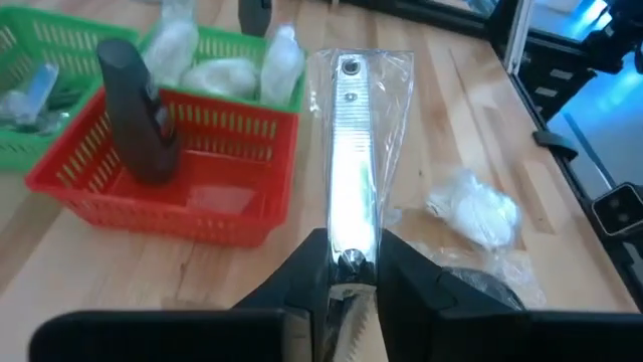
Measure longest side of the small dark bottle seen at (144, 132).
=> Approx. 0.104 meters
How much distance separates the camera from the small dark bottle seen at (144, 132)?
=> Approx. 0.217 meters
How far does the small dark bottle seen at (144, 132) sit from the red tray seen at (226, 161)?
=> Approx. 0.089 meters
